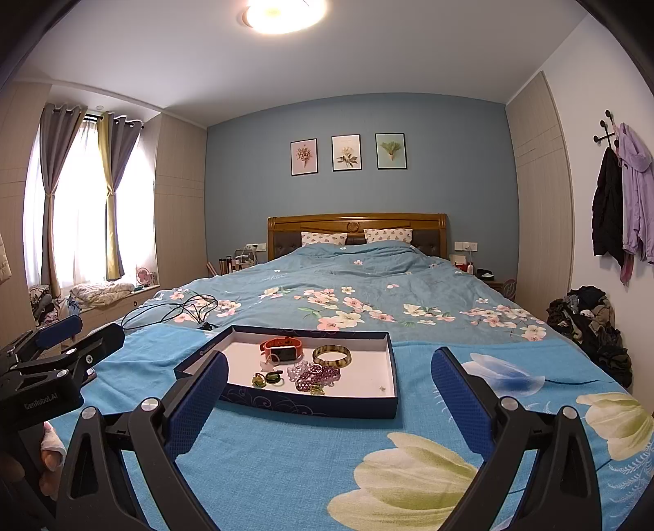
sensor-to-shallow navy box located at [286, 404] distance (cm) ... 27
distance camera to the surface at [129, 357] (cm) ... 35
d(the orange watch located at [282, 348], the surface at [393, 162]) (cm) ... 236
